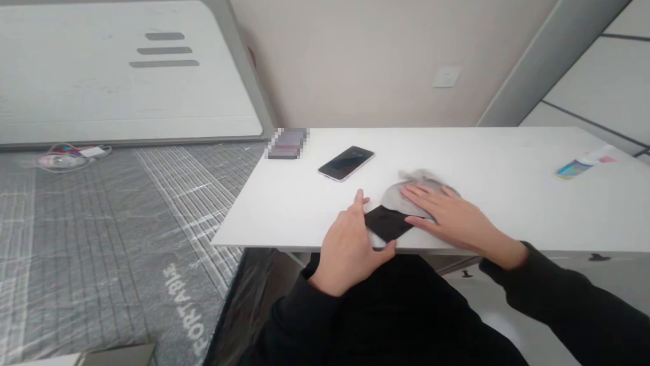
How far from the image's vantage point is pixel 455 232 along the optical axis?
29.2 cm

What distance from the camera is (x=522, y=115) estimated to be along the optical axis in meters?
0.706

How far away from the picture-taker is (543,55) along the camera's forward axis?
0.575 m

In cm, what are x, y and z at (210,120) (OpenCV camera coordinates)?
(-44.0, -32.6, 80.7)

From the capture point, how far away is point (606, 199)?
0.406 metres

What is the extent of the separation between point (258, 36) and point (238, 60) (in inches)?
8.91

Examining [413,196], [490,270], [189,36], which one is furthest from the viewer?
[189,36]

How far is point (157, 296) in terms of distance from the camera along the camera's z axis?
48.9 centimetres

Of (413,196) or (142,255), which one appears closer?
(413,196)

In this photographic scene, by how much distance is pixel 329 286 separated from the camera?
26.8 centimetres

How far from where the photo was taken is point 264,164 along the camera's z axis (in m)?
0.506

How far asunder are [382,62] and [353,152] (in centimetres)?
71.1

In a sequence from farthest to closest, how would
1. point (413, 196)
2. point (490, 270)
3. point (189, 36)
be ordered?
1. point (189, 36)
2. point (413, 196)
3. point (490, 270)

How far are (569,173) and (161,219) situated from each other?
100.5 centimetres

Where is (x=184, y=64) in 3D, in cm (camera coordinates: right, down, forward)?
(-42.7, -48.5, 61.9)

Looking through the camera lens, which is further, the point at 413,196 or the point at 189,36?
the point at 189,36

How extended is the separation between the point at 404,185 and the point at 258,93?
65.7cm

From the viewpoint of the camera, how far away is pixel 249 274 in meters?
0.547

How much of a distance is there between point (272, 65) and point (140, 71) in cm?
41.6

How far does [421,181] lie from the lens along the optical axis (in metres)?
0.393

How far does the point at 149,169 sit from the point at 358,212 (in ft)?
2.918

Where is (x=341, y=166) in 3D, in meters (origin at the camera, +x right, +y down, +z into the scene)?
(0.039, -0.052, 0.461)
